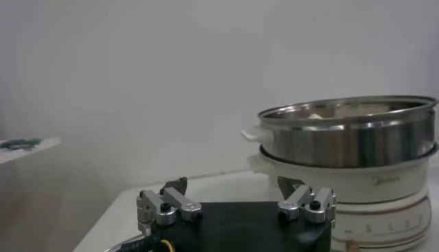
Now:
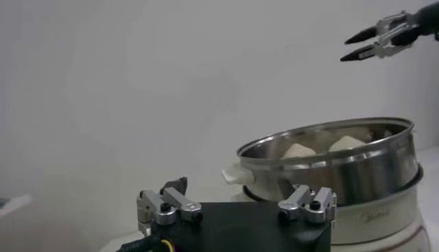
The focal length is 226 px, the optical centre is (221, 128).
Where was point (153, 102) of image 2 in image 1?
[178, 64]
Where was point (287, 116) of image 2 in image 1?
[308, 90]
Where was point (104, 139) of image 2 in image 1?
[130, 96]
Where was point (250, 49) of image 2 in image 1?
[279, 19]
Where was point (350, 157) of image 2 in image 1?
[368, 123]
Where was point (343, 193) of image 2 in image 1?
[356, 155]
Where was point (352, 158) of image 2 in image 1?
[370, 125]
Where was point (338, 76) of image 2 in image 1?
[366, 54]
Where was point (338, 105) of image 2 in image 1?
[361, 85]
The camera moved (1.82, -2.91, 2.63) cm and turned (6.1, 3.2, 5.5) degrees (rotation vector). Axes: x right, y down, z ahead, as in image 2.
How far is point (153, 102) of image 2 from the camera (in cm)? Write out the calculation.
In image 1: (178, 64)
Lens distortion: small
With the camera's turn undone = (178, 64) rotated by (-6.1, -3.2, -5.5) degrees = (161, 94)
Shift in x = 161 − 153 = 8 px, too small to triangulate
Depth ≈ 68.3 cm
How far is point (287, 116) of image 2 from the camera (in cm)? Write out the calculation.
In image 1: (308, 90)
Lens distortion: small
With the camera's turn undone = (308, 90) rotated by (-6.1, -3.2, -5.5) degrees = (290, 108)
Shift in y = 108 − 116 = -8 px, too small to triangulate
Depth ≈ 74.7 cm
